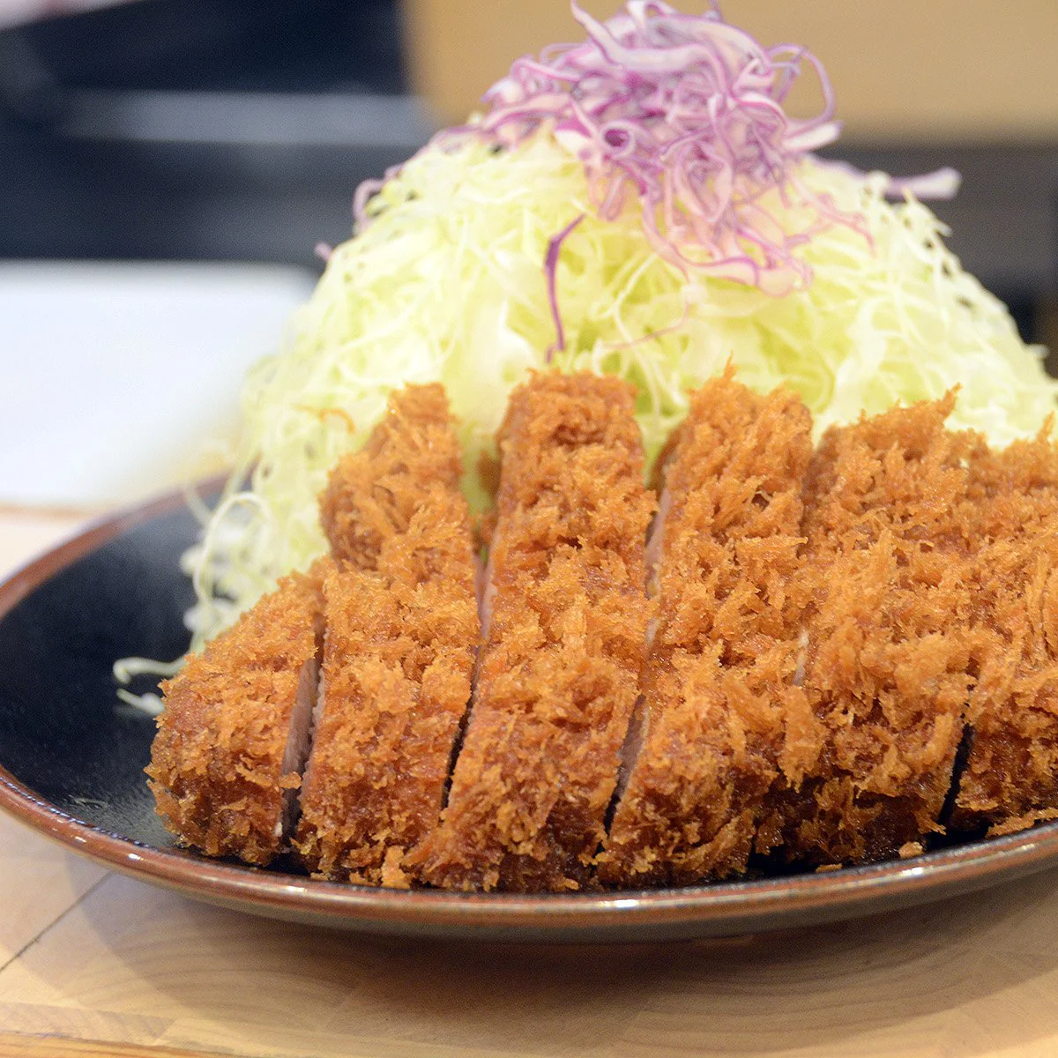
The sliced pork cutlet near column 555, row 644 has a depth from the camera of 29.8 cm.
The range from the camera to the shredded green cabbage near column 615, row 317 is 36.5 cm.
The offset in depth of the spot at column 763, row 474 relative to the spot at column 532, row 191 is -5.5 cm.
